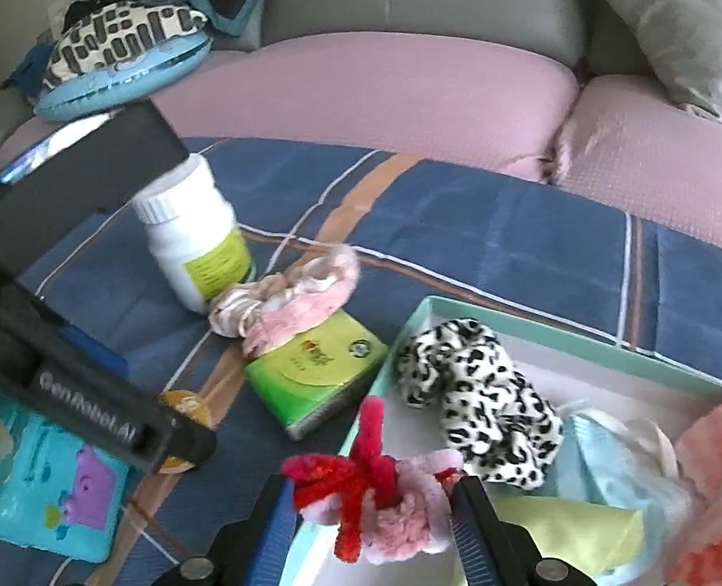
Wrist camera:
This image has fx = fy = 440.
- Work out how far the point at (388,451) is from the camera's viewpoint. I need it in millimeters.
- roughly 198 millimetres
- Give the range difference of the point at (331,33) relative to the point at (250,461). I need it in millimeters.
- roughly 702 millimetres
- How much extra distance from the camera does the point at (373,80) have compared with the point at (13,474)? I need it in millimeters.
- roughly 448 millimetres
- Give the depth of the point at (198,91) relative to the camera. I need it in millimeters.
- roughly 696 millimetres
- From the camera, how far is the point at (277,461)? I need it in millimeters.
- roughly 203 millimetres
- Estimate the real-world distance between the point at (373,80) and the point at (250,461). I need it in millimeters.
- roughly 541 millimetres
